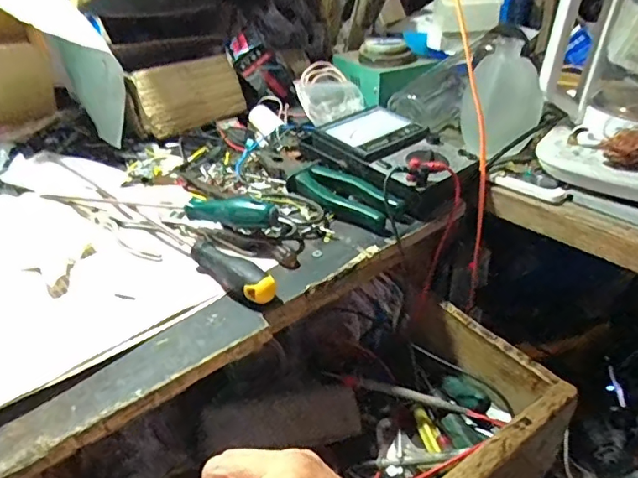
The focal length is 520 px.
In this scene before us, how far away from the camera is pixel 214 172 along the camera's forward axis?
0.62 m

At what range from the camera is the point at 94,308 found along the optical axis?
441mm

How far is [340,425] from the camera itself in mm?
504

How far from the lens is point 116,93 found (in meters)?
0.63

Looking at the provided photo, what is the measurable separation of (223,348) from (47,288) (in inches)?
7.18

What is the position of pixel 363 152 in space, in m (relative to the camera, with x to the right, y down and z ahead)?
(0.048, -0.094, 0.559)

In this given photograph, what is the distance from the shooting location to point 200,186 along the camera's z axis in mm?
581

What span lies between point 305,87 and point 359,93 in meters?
0.08

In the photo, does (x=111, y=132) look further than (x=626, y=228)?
Yes

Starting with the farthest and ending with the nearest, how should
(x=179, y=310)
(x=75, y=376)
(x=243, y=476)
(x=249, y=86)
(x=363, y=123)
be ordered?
(x=249, y=86) → (x=363, y=123) → (x=179, y=310) → (x=75, y=376) → (x=243, y=476)

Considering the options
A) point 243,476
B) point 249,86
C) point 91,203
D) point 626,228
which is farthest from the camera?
point 249,86

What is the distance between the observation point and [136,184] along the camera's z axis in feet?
1.98

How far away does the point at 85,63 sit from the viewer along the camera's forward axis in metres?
0.66

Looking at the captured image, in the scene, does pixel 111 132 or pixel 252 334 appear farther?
pixel 111 132

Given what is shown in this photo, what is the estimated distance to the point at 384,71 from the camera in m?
0.67

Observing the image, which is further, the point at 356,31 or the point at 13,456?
the point at 356,31

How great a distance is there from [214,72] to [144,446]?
0.45 metres

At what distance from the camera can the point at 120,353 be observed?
402mm

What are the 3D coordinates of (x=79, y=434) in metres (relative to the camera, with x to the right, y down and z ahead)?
(-0.161, 0.132, 0.349)

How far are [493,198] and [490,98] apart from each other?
0.11m

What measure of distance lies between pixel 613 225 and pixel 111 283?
473 mm

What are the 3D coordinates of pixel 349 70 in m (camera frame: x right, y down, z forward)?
(0.044, -0.242, 0.741)

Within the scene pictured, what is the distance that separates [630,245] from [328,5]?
1.836ft
